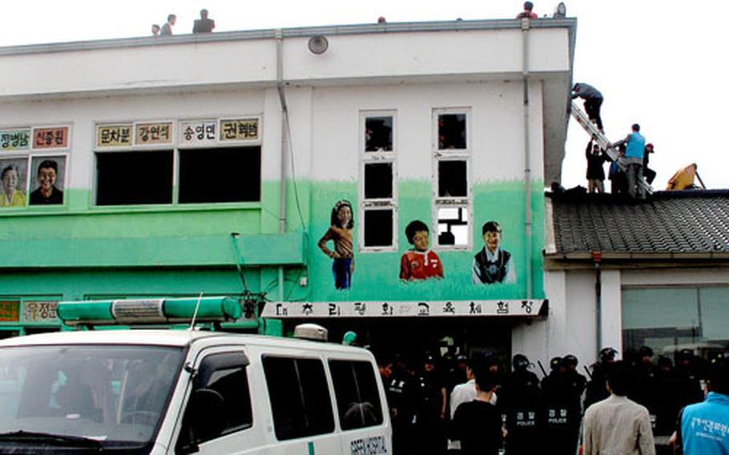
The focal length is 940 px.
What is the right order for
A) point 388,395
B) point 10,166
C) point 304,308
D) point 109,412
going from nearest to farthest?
1. point 109,412
2. point 388,395
3. point 304,308
4. point 10,166

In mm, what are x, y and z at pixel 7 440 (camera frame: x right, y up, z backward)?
(-2101, -1257, -5555)

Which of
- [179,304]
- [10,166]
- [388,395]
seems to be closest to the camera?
[179,304]

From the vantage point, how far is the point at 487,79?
54.5 ft

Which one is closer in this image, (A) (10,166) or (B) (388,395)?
(B) (388,395)

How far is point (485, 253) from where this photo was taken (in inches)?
632

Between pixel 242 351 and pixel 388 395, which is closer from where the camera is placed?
pixel 242 351

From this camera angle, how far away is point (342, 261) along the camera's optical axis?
16344mm

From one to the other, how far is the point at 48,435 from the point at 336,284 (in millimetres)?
10806

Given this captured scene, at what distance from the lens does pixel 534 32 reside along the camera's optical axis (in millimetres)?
16375

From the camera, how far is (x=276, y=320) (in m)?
16.2

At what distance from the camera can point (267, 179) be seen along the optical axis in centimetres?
1678

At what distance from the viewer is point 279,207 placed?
1662 centimetres

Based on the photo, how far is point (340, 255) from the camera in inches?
645

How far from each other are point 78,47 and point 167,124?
91.0 inches

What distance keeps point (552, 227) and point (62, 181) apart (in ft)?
29.8

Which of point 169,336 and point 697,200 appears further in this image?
point 697,200

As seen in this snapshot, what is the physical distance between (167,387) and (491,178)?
1113 centimetres

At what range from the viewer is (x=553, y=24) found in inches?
645

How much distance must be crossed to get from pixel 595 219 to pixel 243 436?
1211cm

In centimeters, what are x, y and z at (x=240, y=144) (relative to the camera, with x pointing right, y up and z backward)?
(-224, 150, -1706)

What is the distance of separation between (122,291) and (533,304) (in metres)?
7.31

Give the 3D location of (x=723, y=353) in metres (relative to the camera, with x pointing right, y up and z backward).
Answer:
(5.58, -1.96, -14.66)
